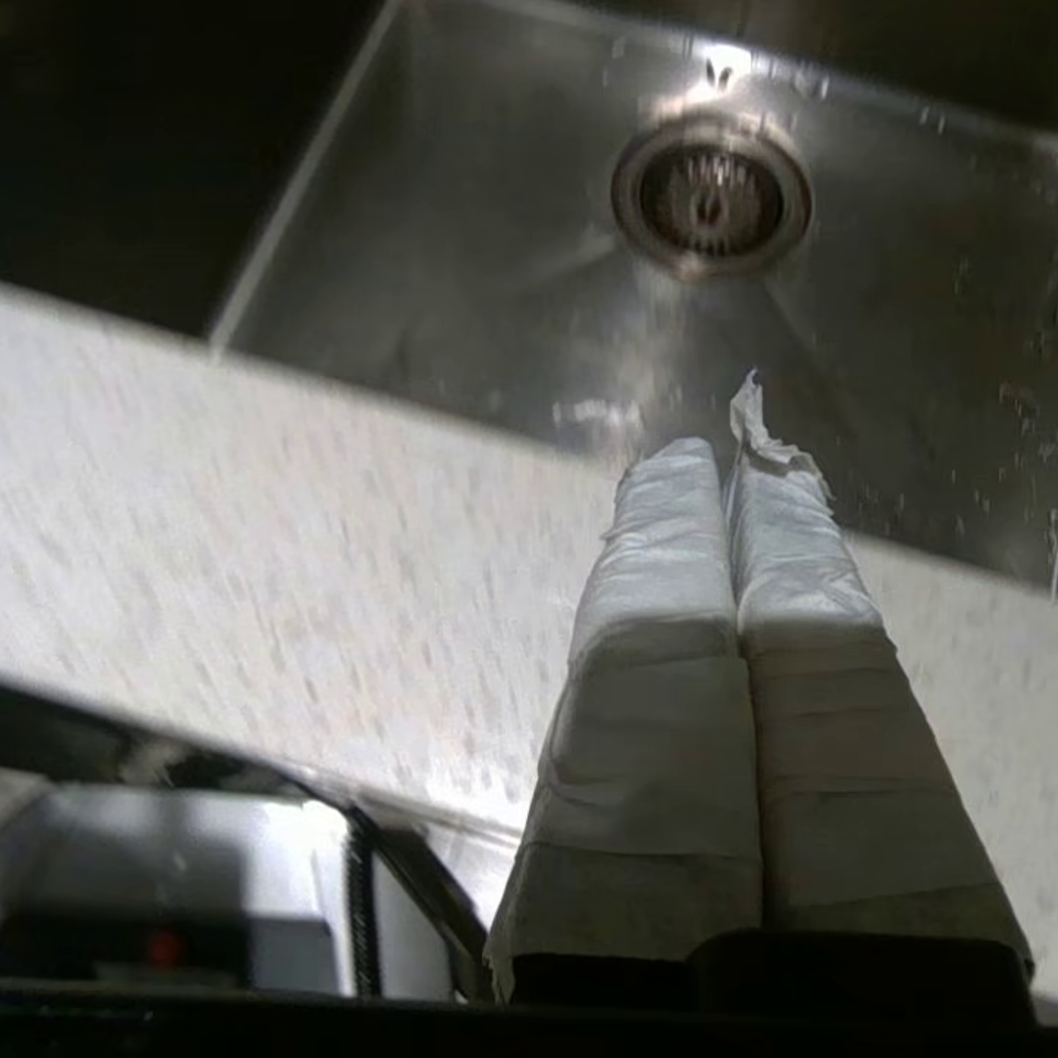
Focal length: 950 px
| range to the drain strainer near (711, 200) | 0.569 m. |
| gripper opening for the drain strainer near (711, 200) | 0.118 m. |
